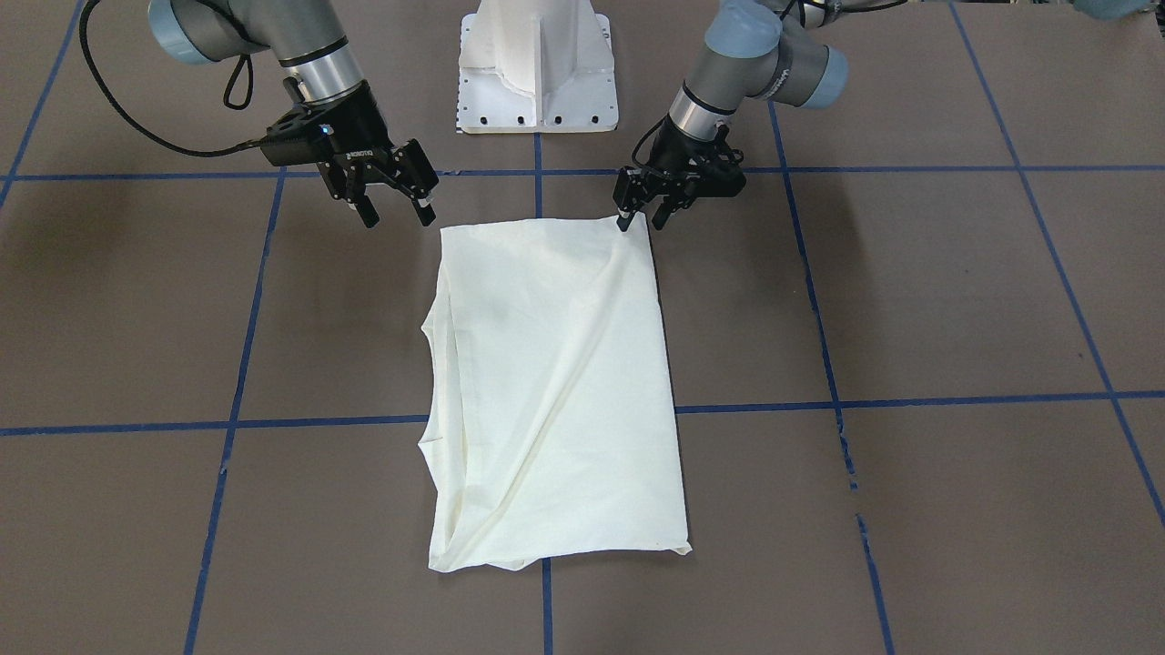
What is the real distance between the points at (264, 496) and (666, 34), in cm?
99.2
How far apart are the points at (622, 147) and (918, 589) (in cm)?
74.9
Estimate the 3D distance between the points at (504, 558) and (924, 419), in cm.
58.4
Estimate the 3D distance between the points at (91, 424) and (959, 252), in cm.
124.9
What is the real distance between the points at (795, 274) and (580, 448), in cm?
42.2
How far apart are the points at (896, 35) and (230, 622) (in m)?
1.41
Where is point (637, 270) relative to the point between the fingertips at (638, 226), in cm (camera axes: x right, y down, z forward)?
-0.4, 6.9, -3.6
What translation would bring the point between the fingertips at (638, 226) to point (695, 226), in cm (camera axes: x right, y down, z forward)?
9.1, -0.5, 2.7
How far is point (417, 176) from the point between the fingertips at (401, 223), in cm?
9.7
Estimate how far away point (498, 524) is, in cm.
76.0
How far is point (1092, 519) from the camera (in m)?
0.81
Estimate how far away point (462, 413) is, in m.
0.81
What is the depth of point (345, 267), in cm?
91.7
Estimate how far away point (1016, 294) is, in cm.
94.8
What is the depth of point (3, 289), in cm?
87.5
